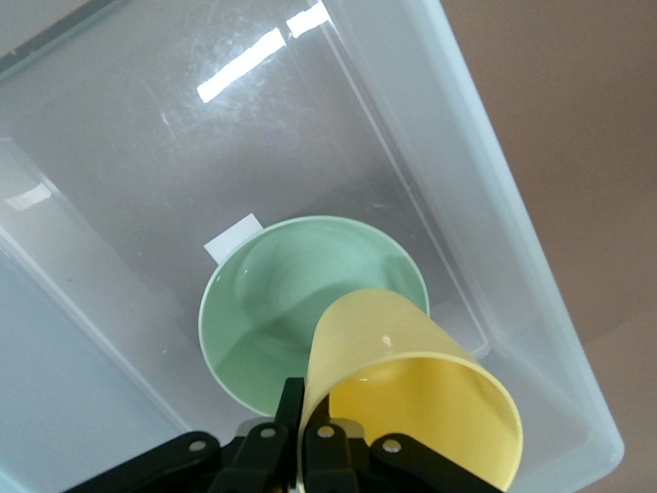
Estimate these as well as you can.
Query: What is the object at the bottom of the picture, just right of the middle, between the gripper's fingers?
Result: A yellow cup
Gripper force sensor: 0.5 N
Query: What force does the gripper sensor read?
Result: 0.5 N
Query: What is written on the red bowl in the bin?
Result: The bowl is pale green, not red, and no writing can be seen on it.
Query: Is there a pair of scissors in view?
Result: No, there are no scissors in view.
Query: Checking: how far is the cup at pixel [411, 380] from my camera right now?
Result: 0.219 m.
